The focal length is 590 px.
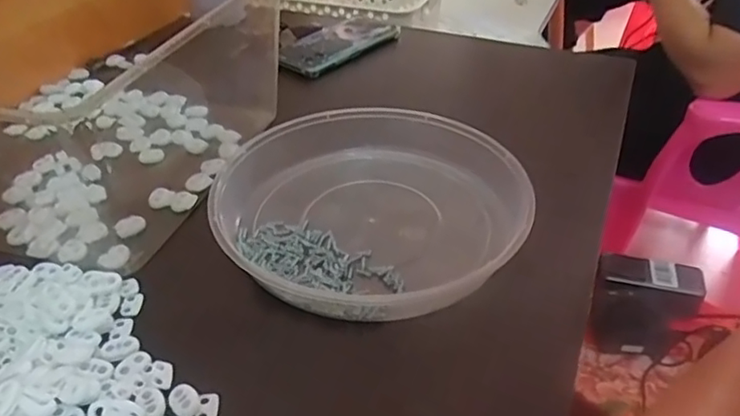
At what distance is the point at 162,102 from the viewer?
0.628 m

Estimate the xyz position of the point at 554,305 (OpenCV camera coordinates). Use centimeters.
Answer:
(12.5, 6.6, 40.3)

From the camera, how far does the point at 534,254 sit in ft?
1.366

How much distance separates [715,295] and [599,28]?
1.206 metres

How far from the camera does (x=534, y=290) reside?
407 millimetres

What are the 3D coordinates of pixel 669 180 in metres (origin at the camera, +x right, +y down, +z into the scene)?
(0.499, -0.046, 0.988)

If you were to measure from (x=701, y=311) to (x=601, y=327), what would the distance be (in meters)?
0.125

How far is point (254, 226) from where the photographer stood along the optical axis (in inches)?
18.03

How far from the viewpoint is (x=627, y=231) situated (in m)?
1.094

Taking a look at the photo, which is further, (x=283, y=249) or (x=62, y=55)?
(x=62, y=55)

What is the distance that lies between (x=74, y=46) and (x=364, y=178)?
431 millimetres

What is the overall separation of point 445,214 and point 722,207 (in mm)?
767

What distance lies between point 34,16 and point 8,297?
15.09 inches

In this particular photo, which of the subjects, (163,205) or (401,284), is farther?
(163,205)

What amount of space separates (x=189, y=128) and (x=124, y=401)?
31.9cm

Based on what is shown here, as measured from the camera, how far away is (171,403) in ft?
1.101

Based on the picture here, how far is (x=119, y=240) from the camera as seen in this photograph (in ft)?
1.447

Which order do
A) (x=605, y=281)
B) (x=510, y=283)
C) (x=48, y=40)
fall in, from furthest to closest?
(x=605, y=281), (x=48, y=40), (x=510, y=283)

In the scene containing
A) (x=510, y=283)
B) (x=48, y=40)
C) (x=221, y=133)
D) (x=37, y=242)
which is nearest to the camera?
(x=510, y=283)

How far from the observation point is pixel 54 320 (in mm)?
373

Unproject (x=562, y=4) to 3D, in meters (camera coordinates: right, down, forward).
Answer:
(0.510, -0.539, 1.575)

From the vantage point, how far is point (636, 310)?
2.491ft

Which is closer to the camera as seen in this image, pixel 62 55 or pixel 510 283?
pixel 510 283
